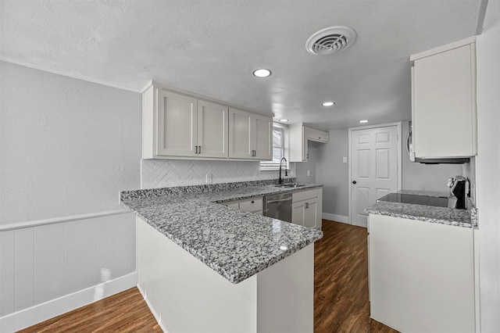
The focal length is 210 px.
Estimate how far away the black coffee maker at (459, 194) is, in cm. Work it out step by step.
Edge pixels: (459, 175), (459, 209)
Actual size ≈ 30.1 cm
Size in the image = 209 − 175 = 34 px
Depth = focal length × actual size ÷ size in the image = 210 × 30.1 ÷ 34 = 185.9 cm
